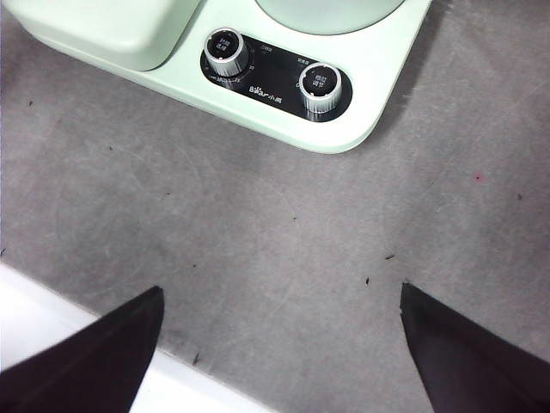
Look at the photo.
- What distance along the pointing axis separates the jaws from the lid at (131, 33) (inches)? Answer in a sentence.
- Counting only the direction the gripper points, the lid at (131, 33) is ahead of the jaw tips by 9.4 in.
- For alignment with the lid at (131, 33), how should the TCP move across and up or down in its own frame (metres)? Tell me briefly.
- It's 0.122 m left and 0.087 m up.
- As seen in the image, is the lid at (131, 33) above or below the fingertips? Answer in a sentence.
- In the image, the lid at (131, 33) is above the fingertips.
